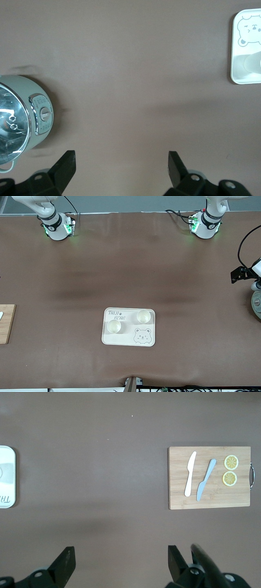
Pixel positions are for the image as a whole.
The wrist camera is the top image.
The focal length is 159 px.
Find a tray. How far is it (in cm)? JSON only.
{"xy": [244, 77], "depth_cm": 50.6}
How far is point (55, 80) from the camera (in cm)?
52.9
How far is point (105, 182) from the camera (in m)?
0.586
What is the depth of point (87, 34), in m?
0.502
